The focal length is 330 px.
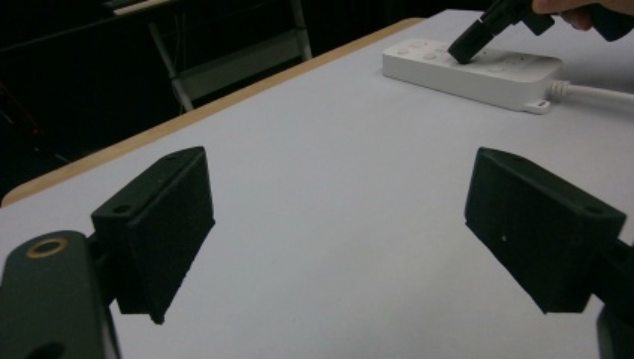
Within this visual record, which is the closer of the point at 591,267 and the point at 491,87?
the point at 591,267

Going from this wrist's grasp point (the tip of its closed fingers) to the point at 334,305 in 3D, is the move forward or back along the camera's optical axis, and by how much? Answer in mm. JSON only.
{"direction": "forward", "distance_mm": 89}

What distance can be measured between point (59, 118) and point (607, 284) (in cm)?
209.9

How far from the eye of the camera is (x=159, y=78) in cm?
167.6

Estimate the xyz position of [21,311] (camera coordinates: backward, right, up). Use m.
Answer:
(-0.051, -0.046, -0.021)

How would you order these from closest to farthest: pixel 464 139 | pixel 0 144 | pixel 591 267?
pixel 591 267, pixel 464 139, pixel 0 144

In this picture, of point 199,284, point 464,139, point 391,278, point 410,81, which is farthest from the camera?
point 410,81

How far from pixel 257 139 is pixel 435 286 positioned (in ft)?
0.861

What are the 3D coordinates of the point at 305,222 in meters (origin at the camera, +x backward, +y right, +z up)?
(-0.262, -0.009, -0.034)

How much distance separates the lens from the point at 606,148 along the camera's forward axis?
10.28 inches

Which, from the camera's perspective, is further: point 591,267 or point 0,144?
point 0,144

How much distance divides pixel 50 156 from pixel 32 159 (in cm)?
7.3

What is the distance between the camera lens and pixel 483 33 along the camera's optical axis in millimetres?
333

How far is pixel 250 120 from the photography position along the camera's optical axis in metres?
0.433

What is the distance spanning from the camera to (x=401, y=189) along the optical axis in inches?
10.65

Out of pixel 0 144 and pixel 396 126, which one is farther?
pixel 0 144

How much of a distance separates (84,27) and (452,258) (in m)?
1.161

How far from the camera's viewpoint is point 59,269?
0.194 feet

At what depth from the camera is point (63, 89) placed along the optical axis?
1.572 m

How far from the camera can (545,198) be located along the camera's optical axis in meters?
0.074

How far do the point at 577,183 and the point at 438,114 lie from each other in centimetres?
14.8

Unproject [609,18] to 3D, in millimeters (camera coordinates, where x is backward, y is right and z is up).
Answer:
(-297, 269, 148)

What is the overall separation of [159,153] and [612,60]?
550 mm

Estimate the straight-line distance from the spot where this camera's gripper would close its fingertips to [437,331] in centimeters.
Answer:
11.8

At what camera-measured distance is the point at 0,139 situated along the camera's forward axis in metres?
1.497

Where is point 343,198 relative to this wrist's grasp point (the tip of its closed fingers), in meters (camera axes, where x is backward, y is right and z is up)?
(-0.164, 0.012, -0.014)

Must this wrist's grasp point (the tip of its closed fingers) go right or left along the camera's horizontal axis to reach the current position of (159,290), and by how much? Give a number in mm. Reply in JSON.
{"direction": "left", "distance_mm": 46}
